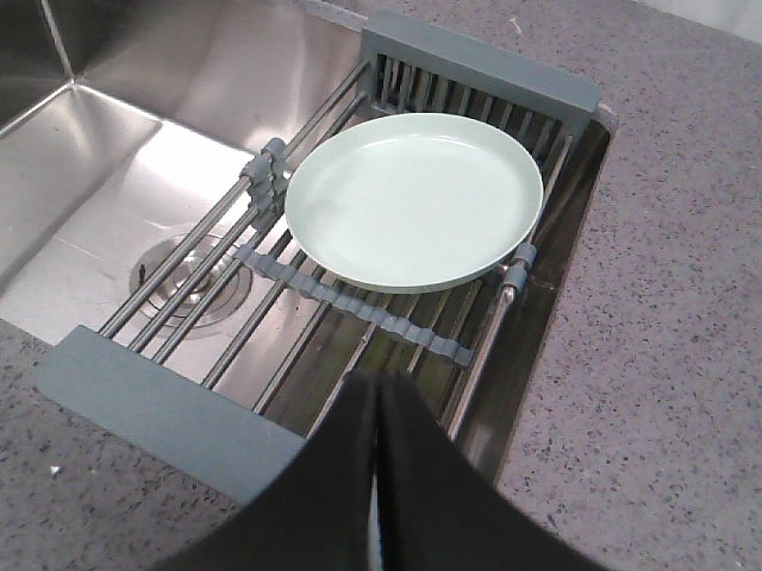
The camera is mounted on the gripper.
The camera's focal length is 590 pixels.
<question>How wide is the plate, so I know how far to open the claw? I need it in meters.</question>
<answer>It's about 0.172 m across.</answer>
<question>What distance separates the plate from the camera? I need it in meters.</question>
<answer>Close to 0.432 m.</answer>
